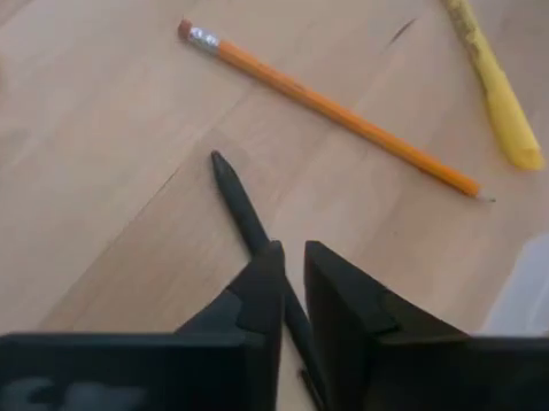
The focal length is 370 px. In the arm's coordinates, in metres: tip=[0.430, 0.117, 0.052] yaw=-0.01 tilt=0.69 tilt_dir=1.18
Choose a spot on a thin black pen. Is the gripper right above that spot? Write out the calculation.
Thin black pen: pixel (244, 215)
Spot straight below the gripper: (243, 281)
Offset right in the image ~ -0.002 m
Offset up in the image ~ 0.028 m
Image right, in the arm's axes = (cos(yaw), sin(yaw)) = (cos(-0.01), sin(-0.01)) = (1.000, -0.010)
Image up, in the arm's axes = (-sin(yaw), cos(yaw)) = (0.010, 1.000)
Move = offset right * image right + offset up * image up = -0.002 * (1.000, -0.010) + 0.028 * (0.010, 1.000) = (-0.002, 0.028) m
New position = tip + move = (0.430, 0.117) + (-0.002, 0.028) = (0.428, 0.145) m
Distance to move = sqrt((-0.002)**2 + 0.028**2) = 0.028 m
Lined up (within 0.02 m)? 0.028 >= 0.02, so no
